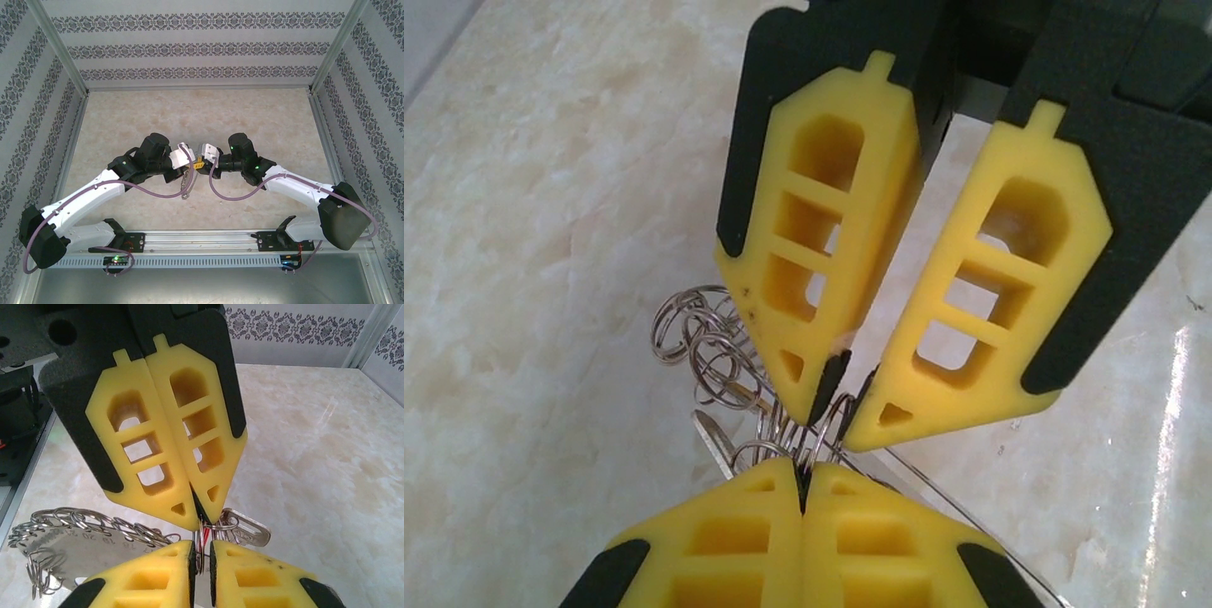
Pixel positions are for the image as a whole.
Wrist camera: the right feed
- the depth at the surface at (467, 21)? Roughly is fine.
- 0.50 meters.
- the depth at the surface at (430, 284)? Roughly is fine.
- 0.38 meters.
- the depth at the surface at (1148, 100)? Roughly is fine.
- 0.06 meters.
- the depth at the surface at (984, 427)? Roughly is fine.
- 0.26 meters.
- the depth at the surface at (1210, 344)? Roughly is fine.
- 0.25 meters.
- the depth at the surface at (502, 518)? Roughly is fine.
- 0.30 meters.
